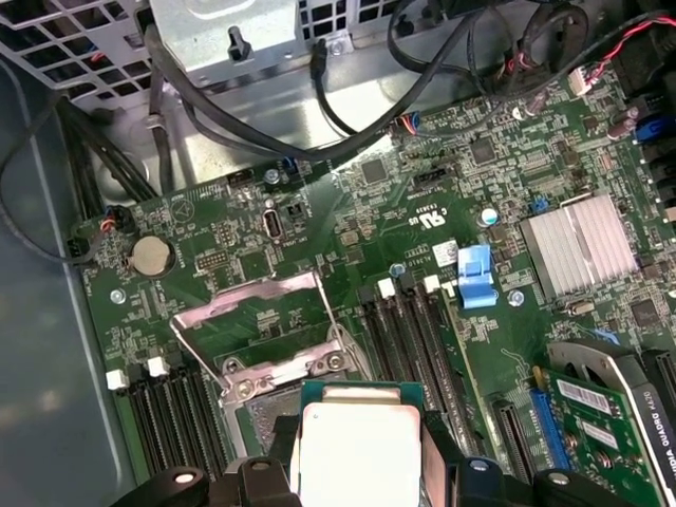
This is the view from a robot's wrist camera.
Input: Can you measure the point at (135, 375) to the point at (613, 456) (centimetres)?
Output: 20.3 cm.
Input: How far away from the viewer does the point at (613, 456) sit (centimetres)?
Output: 15.7 cm.
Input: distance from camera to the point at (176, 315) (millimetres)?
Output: 216 mm.
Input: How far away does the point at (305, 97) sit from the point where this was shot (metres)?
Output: 0.239 m.
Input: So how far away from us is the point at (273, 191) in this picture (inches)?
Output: 8.7 in.
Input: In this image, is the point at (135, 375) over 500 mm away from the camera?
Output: Nope.
